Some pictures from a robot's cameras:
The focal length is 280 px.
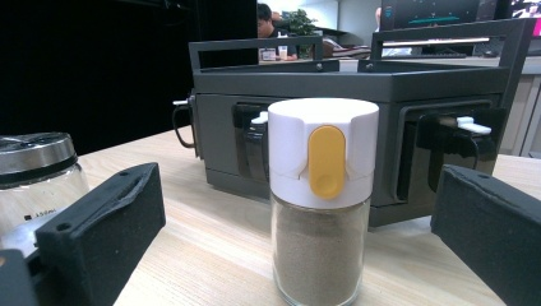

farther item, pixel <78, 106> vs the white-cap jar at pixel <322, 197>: pixel <78, 106>
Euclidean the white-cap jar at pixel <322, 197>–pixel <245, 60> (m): 1.558
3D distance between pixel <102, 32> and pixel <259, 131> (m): 1.321
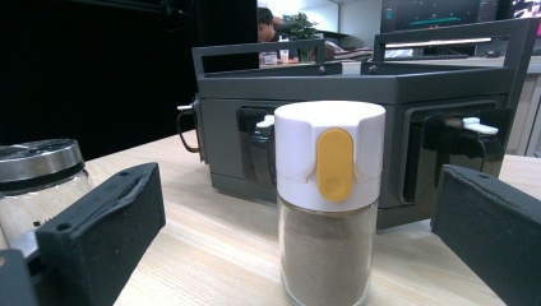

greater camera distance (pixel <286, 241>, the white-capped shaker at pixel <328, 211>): pixel <286, 241>
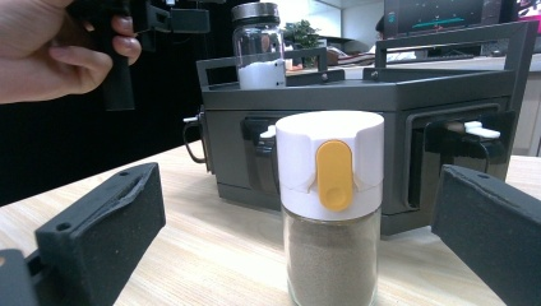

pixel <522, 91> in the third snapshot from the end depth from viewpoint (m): 1.268
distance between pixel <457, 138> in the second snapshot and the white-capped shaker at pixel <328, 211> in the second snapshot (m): 0.128
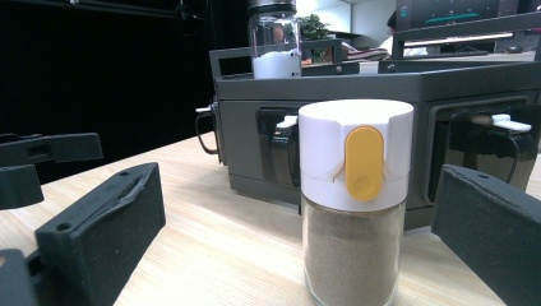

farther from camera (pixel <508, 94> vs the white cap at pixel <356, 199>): pixel <508, 94>
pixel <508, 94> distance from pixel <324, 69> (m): 0.250
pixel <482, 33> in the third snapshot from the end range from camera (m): 0.238
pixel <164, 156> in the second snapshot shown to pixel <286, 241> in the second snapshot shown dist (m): 0.386
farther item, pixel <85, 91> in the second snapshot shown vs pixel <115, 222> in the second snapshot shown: pixel <85, 91> in the second snapshot shown
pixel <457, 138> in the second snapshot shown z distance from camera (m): 0.196
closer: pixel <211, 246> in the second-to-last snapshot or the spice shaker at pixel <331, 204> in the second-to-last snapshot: spice shaker at pixel <331, 204> in the second-to-last snapshot
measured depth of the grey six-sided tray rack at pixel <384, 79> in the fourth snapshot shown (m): 0.202
